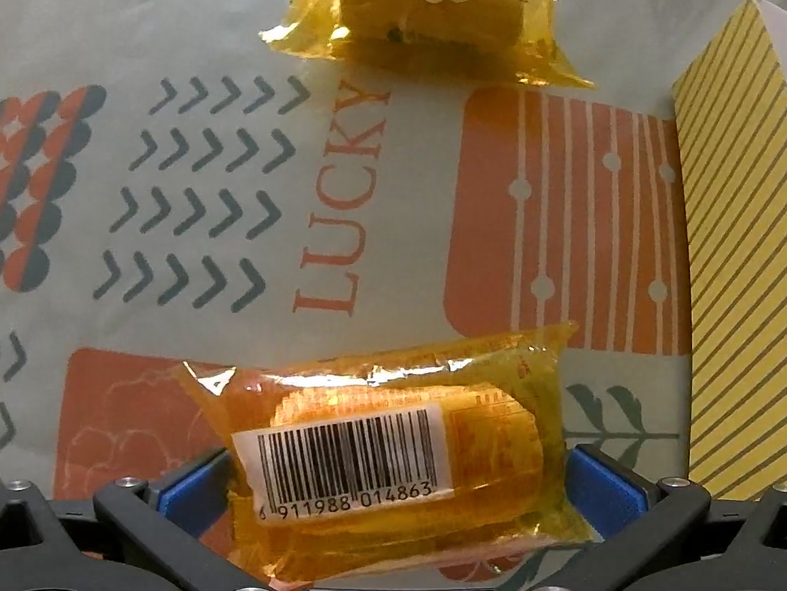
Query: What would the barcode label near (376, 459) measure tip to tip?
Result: Approximately 2.0 inches.
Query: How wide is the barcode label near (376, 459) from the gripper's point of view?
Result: Approximately 0.9 inches.
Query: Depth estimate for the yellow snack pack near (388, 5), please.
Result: Approximately 5.9 inches.
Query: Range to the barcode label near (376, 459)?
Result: Approximately 4.7 inches.
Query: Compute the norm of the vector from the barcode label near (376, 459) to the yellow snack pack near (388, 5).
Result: Approximately 5.8 inches.
